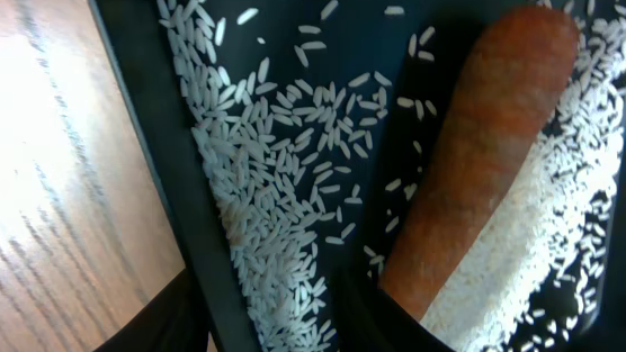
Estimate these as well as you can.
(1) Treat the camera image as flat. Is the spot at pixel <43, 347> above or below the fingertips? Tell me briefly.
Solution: The spot at pixel <43, 347> appears below the fingertips in the camera image.
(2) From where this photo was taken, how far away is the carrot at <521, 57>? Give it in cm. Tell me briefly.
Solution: About 10.1 cm from the camera.
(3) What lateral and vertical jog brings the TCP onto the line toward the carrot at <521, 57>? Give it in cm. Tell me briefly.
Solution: Translate 7.1 cm to the right and 5.1 cm up.
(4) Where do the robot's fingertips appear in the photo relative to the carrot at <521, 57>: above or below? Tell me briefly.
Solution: In the photo, the robot's fingertips are below the carrot at <521, 57>.
